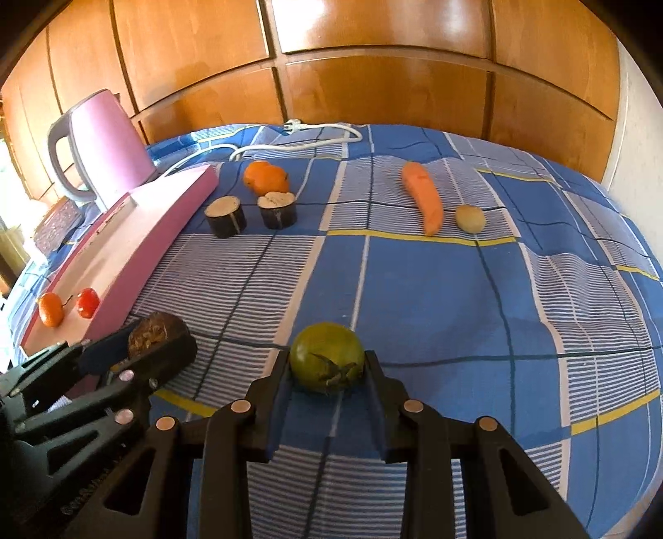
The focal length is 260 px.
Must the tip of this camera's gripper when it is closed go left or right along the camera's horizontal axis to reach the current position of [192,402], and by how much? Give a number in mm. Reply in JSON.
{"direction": "left", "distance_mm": 76}

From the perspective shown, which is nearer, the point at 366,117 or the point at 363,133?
the point at 363,133

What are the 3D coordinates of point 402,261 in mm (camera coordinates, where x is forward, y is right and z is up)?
(175, 55, 20)

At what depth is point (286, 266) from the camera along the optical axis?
0.604 feet

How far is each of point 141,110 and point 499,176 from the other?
0.745 meters

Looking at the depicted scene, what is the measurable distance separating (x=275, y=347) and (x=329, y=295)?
48mm

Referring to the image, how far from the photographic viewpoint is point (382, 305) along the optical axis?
0.152 m

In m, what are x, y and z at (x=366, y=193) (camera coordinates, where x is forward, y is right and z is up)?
(0.240, 0.041, 0.096)

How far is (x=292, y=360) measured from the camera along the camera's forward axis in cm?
10.7

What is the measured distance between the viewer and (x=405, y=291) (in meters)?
0.157

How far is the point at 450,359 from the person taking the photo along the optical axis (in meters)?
0.120

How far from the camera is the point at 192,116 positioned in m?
0.406

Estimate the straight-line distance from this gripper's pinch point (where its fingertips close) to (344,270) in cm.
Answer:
6.8

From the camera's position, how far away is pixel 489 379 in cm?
10.7

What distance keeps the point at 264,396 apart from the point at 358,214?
177 mm

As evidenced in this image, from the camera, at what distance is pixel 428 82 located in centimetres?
30.9

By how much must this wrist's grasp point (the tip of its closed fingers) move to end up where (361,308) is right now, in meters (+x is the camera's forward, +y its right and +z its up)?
(0.023, 0.020, 0.025)

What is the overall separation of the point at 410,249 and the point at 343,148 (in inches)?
8.20

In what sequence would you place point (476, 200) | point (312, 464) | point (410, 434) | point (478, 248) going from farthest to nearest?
point (476, 200), point (478, 248), point (312, 464), point (410, 434)

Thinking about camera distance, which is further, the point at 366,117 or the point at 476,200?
the point at 366,117

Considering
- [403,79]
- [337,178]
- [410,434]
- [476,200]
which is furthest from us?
[403,79]

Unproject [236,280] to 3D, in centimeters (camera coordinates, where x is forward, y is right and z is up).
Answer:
(18.0, -6.5, 0.6)

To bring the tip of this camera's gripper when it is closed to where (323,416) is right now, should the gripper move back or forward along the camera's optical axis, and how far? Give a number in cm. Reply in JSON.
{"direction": "back", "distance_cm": 1.9}

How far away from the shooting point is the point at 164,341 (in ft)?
0.350

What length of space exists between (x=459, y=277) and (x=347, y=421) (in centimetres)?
11.9

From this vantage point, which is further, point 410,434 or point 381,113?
point 381,113

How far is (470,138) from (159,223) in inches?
18.78
